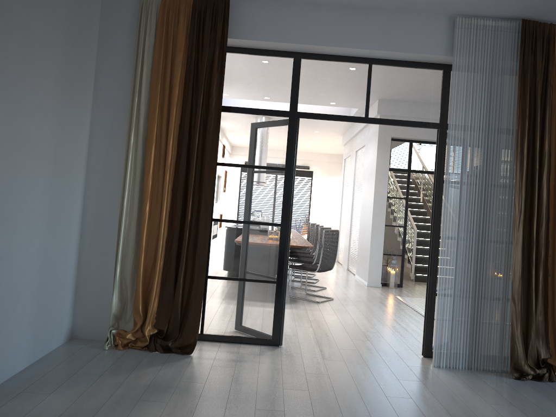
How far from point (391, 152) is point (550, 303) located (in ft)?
16.6

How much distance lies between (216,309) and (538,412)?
8.60 ft

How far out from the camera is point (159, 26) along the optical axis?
4.17 meters

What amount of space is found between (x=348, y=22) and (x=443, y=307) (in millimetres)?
2620

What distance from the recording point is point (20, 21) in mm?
2963

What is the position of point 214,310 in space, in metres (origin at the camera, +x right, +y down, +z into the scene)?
(-0.58, 1.05, 4.38)

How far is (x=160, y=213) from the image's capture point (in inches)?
161

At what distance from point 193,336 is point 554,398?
9.14 ft

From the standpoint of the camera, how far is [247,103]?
4.43m

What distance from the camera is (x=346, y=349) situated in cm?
443

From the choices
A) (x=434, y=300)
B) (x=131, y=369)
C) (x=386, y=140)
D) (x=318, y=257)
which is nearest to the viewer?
(x=131, y=369)

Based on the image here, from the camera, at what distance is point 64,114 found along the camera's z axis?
3678 mm

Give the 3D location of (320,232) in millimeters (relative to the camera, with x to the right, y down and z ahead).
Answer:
(664, 572, 7598)

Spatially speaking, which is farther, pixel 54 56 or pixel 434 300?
pixel 434 300

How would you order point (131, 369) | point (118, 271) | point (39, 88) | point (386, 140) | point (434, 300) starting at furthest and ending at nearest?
point (386, 140) > point (434, 300) > point (118, 271) > point (131, 369) > point (39, 88)

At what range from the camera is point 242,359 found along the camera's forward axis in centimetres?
393

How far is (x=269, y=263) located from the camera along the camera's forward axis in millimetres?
4398

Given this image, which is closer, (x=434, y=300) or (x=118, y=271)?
(x=118, y=271)

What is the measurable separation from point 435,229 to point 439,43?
5.46ft

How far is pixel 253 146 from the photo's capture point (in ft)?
14.5

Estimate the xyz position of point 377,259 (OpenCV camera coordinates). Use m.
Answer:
(1.78, 1.13, 8.58)

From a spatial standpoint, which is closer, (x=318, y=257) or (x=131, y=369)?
(x=131, y=369)

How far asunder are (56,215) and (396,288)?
20.9 ft
